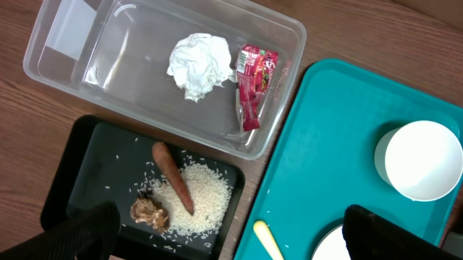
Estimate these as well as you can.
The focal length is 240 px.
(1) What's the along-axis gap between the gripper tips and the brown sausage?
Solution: Approx. 231 millimeters.
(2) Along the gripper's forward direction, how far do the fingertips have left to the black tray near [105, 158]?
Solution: Approx. 253 millimeters.
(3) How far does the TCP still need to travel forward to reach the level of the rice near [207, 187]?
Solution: Approx. 233 millimeters.
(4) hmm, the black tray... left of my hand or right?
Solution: Left.
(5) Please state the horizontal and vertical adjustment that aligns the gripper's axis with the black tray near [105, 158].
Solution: Left 209 millimeters and down 138 millimeters.
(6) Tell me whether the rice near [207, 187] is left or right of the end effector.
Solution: Left.
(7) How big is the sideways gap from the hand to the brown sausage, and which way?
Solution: Left 104 millimeters.
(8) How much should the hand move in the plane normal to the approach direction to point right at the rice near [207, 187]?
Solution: Left 40 millimeters and down 179 millimeters.
